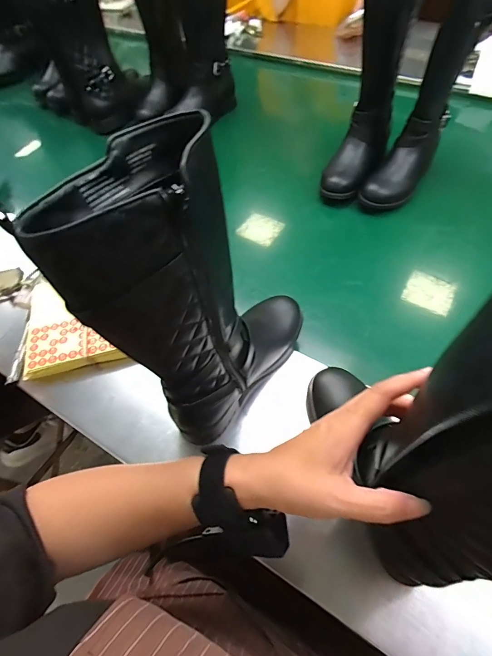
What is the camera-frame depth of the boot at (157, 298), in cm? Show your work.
Edges: (41, 196), (230, 424)
Real size parallel to the image plane ≈ 29.7 cm
Size in the image = √((230 − 41)² + (424 − 196)²) = 296 px
Focal length ≈ 350 px
Distance = focal length × real size / size in the image = 350 × 29.7 / 296 = 35.1 cm
